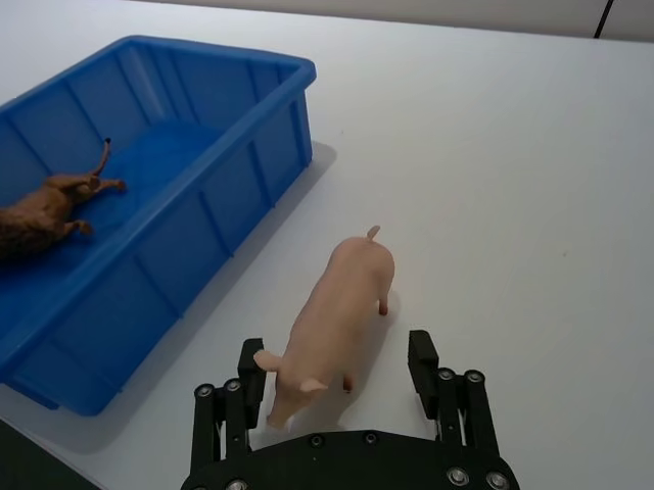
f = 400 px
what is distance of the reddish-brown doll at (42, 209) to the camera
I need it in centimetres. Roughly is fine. 26
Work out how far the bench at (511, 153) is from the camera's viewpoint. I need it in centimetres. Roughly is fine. 29
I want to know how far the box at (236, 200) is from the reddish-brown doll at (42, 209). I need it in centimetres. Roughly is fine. 13
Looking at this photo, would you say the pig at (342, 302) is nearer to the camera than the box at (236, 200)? yes
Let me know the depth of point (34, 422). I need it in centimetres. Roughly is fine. 19
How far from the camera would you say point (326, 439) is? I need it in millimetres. 111
